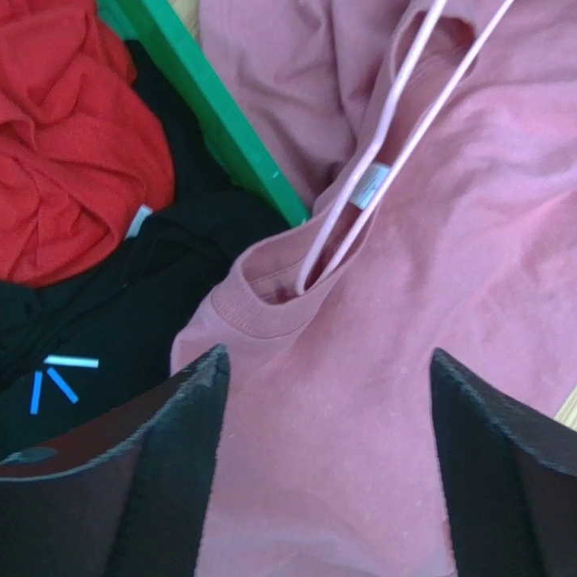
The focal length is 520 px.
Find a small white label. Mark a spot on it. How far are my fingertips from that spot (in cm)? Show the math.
Where the fingertips would meet: at (328, 360), depth: about 14.9 cm
Small white label: at (375, 175), depth: about 26.7 cm
Ahead = object depth - fingertip depth = 26.7 - 14.9 = 11.8 cm
Right of the fingertips: about 2.4 cm
Down from the fingertips: about -8.0 cm
Total distance = sqrt(ahead^2 + right^2 + down^2) = sqrt(11.8^2 + 2.4^2 + (-8.0)^2) = 14.5 cm
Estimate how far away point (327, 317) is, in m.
0.26
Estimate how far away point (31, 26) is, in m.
0.25
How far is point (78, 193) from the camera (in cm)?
25.8
